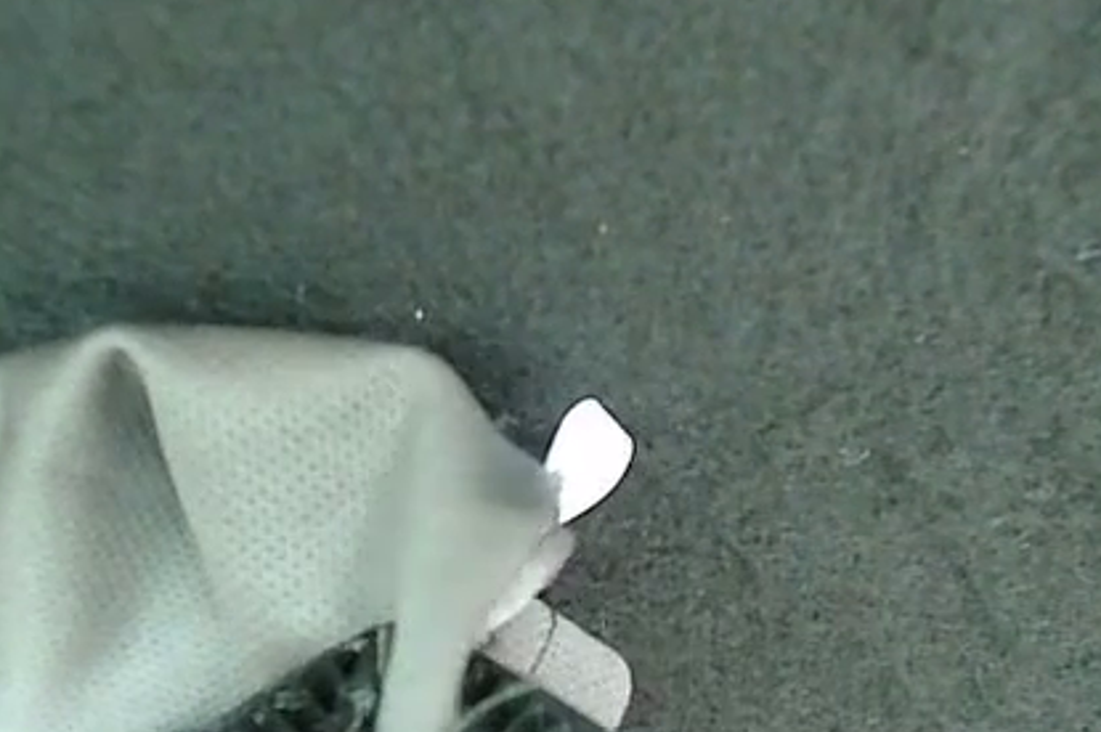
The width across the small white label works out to 11 mm.
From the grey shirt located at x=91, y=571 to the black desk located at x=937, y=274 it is 110 mm.
